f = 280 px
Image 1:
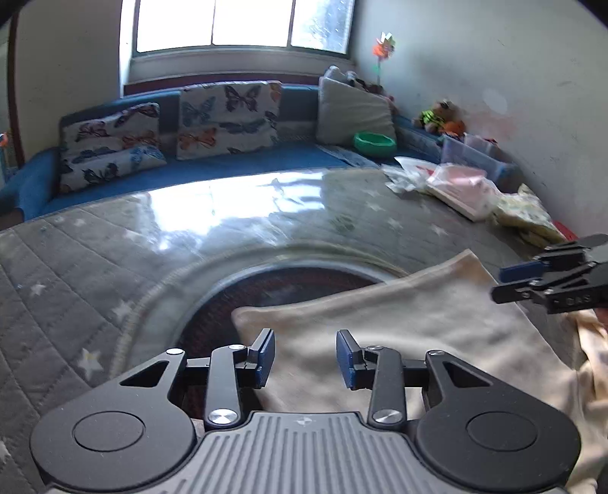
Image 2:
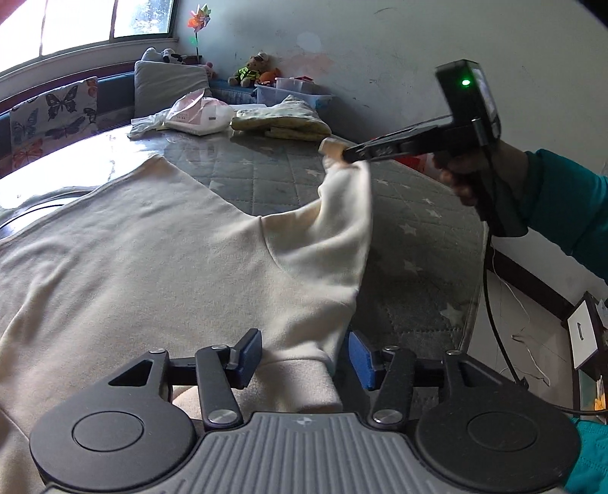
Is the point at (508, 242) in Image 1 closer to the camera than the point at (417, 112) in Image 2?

Yes.

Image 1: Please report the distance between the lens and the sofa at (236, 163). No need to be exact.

4 feet.

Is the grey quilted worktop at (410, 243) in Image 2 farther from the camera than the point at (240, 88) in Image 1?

No.

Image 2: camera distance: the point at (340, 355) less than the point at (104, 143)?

Yes.

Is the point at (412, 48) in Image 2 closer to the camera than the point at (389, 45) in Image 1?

Yes.

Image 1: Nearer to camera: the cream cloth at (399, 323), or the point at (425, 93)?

The cream cloth at (399, 323).

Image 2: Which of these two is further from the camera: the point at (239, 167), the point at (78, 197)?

The point at (239, 167).

